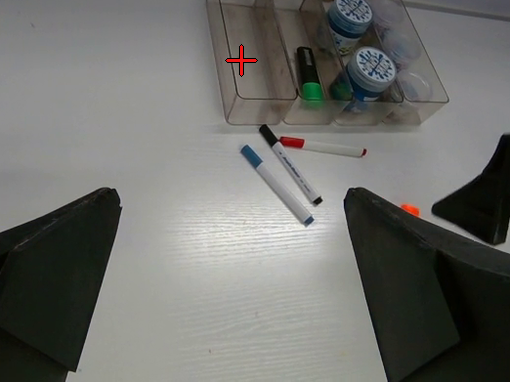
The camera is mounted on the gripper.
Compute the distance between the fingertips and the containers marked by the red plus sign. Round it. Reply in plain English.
I'd put it at 43 cm.
